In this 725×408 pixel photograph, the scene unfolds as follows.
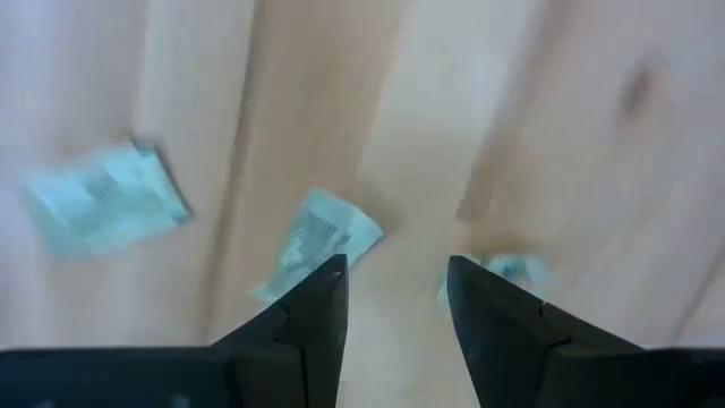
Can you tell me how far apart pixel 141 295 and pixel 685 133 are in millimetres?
240

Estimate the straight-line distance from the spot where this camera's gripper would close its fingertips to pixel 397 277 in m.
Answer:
0.05

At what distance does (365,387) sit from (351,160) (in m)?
0.11

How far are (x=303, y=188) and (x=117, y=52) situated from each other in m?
0.09

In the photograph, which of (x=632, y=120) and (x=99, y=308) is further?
(x=99, y=308)

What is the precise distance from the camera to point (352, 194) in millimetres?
151

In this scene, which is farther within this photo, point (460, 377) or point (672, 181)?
point (460, 377)

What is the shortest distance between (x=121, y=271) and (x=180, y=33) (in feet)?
0.35

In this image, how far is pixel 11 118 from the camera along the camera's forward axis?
144 mm

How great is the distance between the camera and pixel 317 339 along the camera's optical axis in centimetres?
6.6

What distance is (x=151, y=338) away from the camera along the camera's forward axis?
0.17 metres

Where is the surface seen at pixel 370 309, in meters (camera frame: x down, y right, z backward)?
(0.047, 0.002, -0.167)

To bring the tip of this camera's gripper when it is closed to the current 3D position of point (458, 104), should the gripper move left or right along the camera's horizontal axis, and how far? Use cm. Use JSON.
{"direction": "right", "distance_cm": 2.5}

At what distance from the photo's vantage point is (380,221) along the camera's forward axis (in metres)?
0.15

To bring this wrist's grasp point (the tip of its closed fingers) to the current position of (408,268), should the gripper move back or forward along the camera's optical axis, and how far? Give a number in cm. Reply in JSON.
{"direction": "forward", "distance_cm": 5.1}

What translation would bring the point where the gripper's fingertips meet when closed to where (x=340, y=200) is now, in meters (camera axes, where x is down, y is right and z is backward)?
(-0.022, -0.021, -0.042)

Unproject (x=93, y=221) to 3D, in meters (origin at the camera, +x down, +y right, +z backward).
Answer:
(0.006, -0.116, -0.155)

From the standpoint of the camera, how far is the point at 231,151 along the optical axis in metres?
0.15

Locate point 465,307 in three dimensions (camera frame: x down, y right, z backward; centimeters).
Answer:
(2.5, 2.5, -9.1)

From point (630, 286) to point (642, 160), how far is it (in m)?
0.06

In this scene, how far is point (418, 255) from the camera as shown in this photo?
15.9 cm

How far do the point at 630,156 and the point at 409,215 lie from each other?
91 millimetres

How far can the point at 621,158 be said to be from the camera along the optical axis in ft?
0.48

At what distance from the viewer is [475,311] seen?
8.5 centimetres

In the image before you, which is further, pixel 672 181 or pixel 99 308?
pixel 99 308
